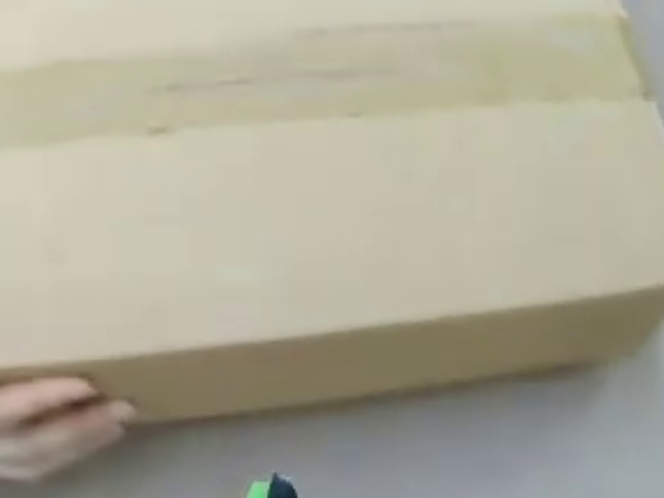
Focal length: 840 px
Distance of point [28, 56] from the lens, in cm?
Approximately 39.6 centimetres.

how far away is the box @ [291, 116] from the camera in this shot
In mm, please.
375 millimetres or so.

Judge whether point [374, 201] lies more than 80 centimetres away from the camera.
No.

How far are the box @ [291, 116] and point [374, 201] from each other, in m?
Straight line: 0.057 metres.

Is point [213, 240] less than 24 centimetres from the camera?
No.

